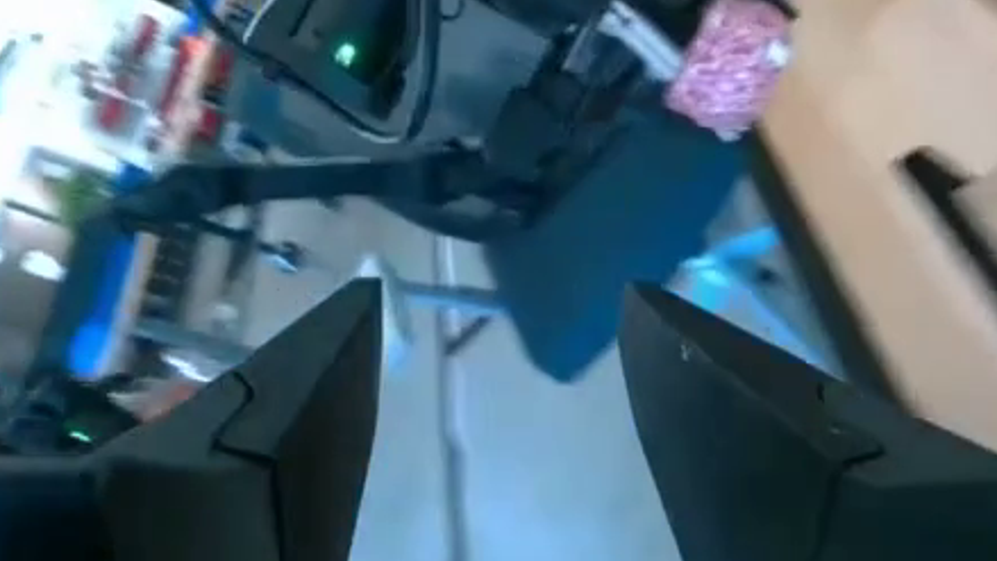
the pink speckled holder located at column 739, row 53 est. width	4 cm
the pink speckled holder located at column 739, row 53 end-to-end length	6 cm
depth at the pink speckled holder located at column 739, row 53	34 cm
